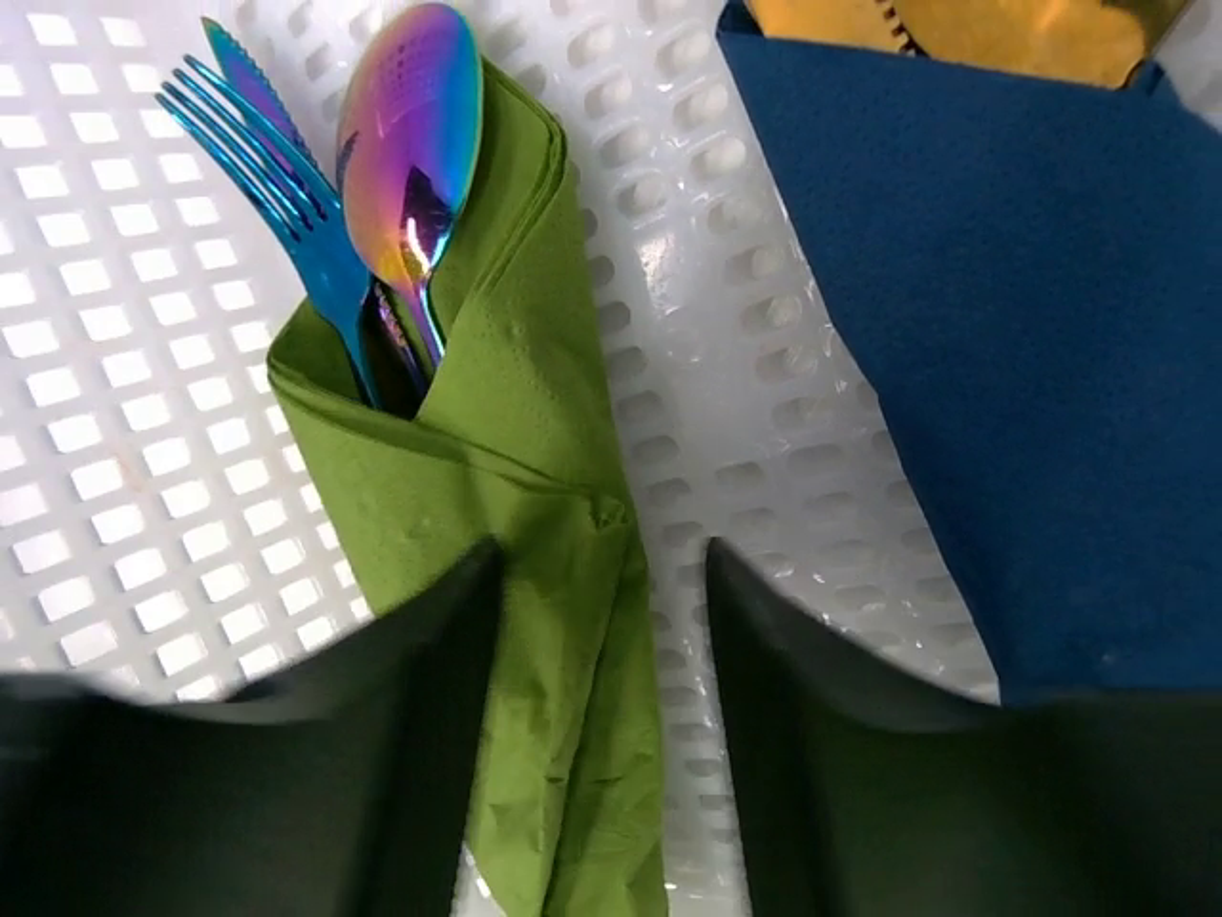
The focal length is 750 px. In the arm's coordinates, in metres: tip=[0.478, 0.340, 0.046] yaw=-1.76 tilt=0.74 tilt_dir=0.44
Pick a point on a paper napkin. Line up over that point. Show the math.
Paper napkin: pixel (543, 480)
Where the gripper would land: (599, 547)
Error right in the image: about -0.007 m
Error up in the image: about 0.016 m
Image right, in the arm's axes = (cos(yaw), sin(yaw)) = (cos(-1.76), sin(-1.76)) = (-0.188, -0.982)
Image up, in the arm's axes = (-sin(yaw), cos(yaw)) = (0.982, -0.188)
Move = error right * image right + error up * image up = -0.007 * (-0.188, -0.982) + 0.016 * (0.982, -0.188) = (0.017, 0.004) m
Target = tip + move = (0.478, 0.340) + (0.017, 0.004) = (0.495, 0.344) m
Distance to move = sqrt(0.017^2 + 0.004^2) = 0.017 m
Lined up before the move (within 0.02 m)? 0.017 < 0.02, so yes
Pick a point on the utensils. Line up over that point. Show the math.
Utensils: pixel (409, 153)
Where the gripper would land: (599, 547)
Error right in the image: about -0.040 m
Error up in the image: about 0.075 m
Image right, in the arm's axes = (cos(yaw), sin(yaw)) = (cos(-1.76), sin(-1.76)) = (-0.188, -0.982)
Image up, in the arm's axes = (-sin(yaw), cos(yaw)) = (0.982, -0.188)
Move = error right * image right + error up * image up = -0.040 * (-0.188, -0.982) + 0.075 * (0.982, -0.188) = (0.081, 0.025) m
Target = tip + move = (0.478, 0.340) + (0.081, 0.025) = (0.559, 0.365) m
Distance to move = sqrt(0.081^2 + 0.025^2) = 0.085 m
Lined up before the move (within 0.02 m)? 0.085 >= 0.02, so no
